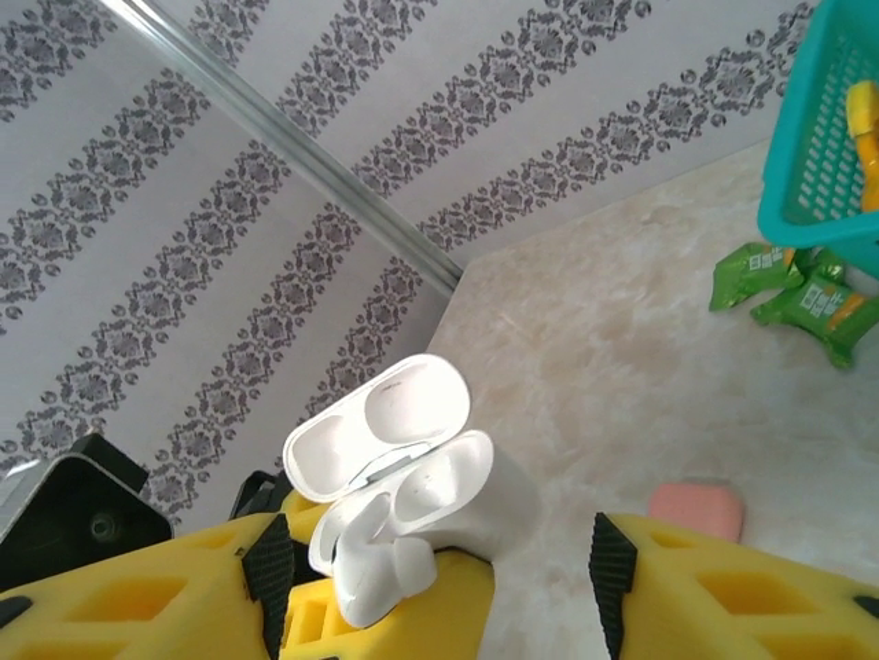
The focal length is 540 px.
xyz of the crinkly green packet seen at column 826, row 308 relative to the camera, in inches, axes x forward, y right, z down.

(13.7, 9.9, -0.7)

